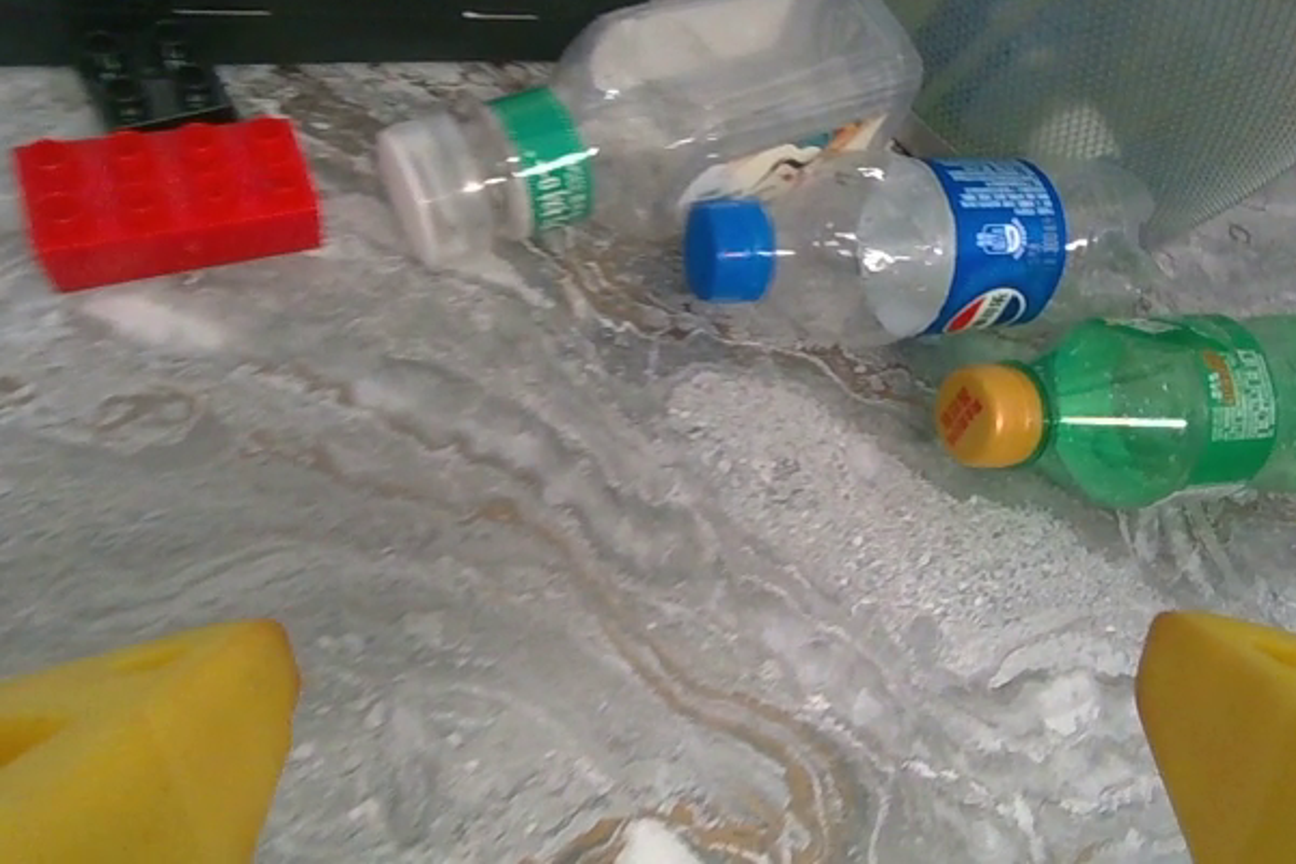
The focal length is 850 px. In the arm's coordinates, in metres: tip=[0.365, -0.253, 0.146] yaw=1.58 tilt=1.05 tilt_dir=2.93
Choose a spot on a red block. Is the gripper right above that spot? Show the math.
Red block: at (169, 201)
Going straight down, the gripper lands at: (521, 775)
Offset right in the picture ≈ -0.105 m
Offset up in the picture ≈ 0.121 m
Picture right, in the arm's axes = (cos(yaw), sin(yaw)) = (cos(1.58), sin(1.58)) = (-0.009, 1.000)
Picture up, in the arm's axes = (-sin(yaw), cos(yaw)) = (-1.000, -0.009)
Move = offset right × picture right + offset up × picture up = -0.105 × (-0.009, 1.000) + 0.121 × (-1.000, -0.009) = (-0.120, -0.106) m
New position = tip + move = (0.365, -0.253) + (-0.120, -0.106) = (0.245, -0.359) m
Length of the move = √((-0.120)² + (-0.106)²) = 0.160 m
Lined up (within 0.02 m)? 0.160 ≥ 0.02, so no
